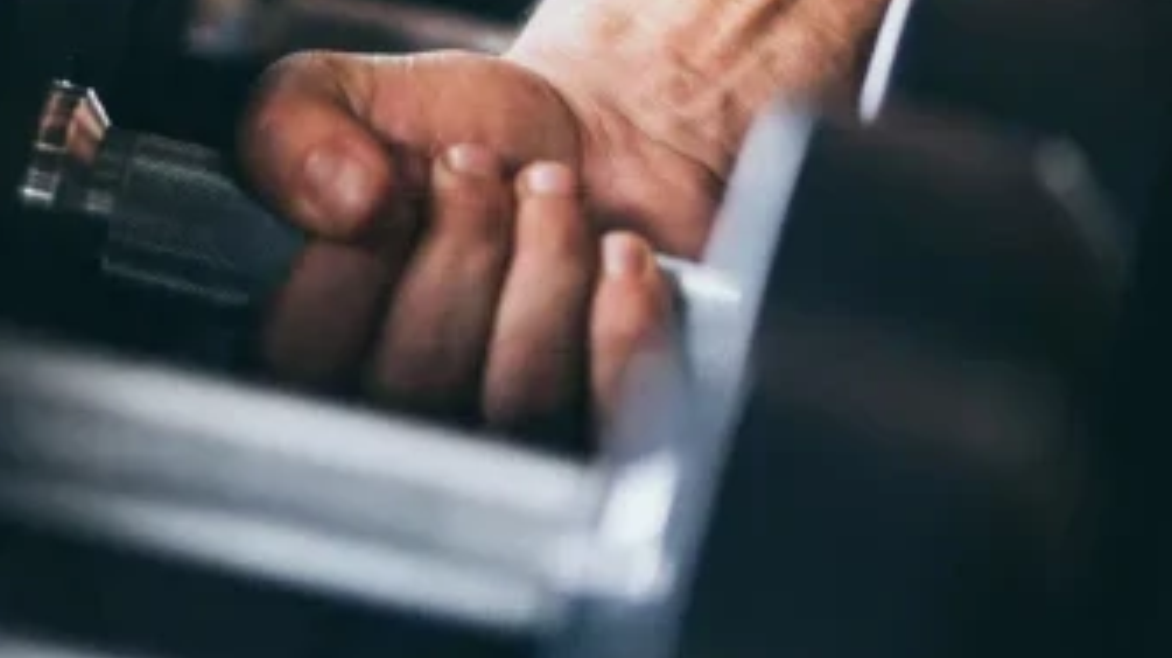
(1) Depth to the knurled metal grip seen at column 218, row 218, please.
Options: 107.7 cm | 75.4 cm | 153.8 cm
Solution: 107.7 cm
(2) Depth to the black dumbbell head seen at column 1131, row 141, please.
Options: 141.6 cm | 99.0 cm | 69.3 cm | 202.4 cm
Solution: 99.0 cm
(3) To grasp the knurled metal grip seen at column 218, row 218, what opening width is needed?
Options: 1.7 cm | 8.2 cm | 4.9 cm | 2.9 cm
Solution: 2.9 cm
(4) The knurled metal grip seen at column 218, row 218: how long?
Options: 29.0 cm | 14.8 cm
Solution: 14.8 cm
